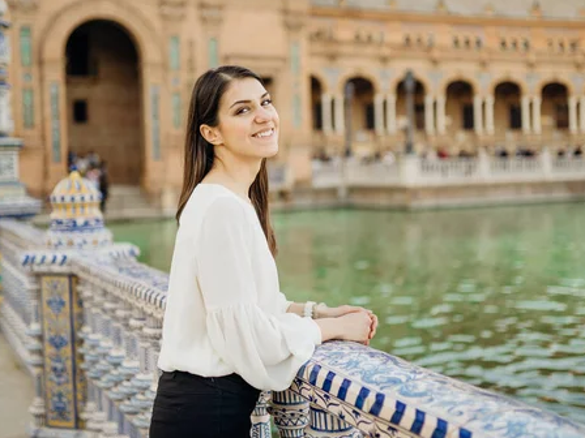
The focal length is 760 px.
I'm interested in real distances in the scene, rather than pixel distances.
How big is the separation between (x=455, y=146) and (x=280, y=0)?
17.8 meters

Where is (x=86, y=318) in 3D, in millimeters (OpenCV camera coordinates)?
(-1005, 488, 3705)

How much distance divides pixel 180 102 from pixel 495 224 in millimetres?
12608

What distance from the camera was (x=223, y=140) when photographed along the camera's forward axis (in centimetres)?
204

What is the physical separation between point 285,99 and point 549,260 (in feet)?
57.6

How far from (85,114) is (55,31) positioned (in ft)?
17.9

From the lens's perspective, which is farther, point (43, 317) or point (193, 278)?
point (43, 317)

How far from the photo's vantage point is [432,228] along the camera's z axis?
16.9m

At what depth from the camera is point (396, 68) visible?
3872 cm

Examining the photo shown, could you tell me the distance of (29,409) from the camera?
13.7 feet

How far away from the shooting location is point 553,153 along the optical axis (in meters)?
42.7

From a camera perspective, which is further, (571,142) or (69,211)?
(571,142)

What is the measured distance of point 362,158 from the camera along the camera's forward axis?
34097 millimetres

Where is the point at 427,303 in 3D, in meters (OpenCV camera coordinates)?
(1.49, 0.93, 8.43)

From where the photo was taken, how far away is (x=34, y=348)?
3967 millimetres

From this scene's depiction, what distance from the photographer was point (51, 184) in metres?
23.6

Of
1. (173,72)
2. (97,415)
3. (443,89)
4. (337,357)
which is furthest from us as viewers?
(443,89)

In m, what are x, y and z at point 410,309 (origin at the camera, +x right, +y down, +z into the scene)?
(1.25, 0.96, 8.10)

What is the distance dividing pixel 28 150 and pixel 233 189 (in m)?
22.8

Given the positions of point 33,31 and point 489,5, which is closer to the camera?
point 33,31

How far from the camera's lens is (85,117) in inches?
1124

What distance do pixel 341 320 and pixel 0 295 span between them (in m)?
5.41

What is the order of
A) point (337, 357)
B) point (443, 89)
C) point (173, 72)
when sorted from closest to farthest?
point (337, 357)
point (173, 72)
point (443, 89)
